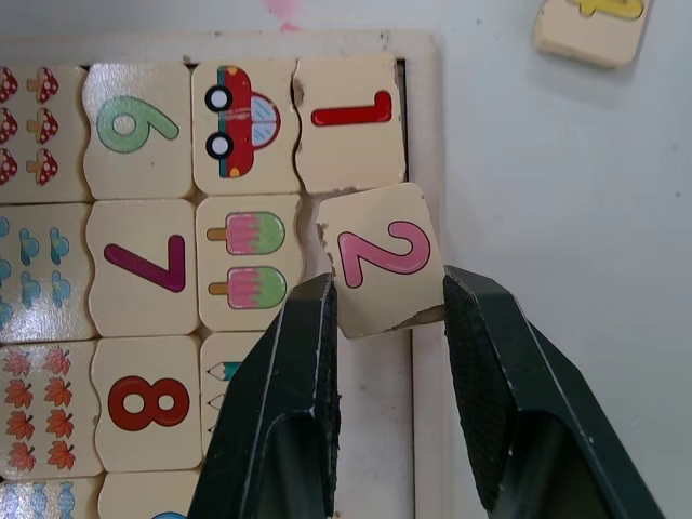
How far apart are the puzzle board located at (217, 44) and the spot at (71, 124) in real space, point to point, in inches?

approx. 1.7in

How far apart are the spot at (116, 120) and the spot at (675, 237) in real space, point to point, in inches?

approx. 6.0in

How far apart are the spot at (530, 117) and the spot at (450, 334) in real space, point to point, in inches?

approx. 2.5in

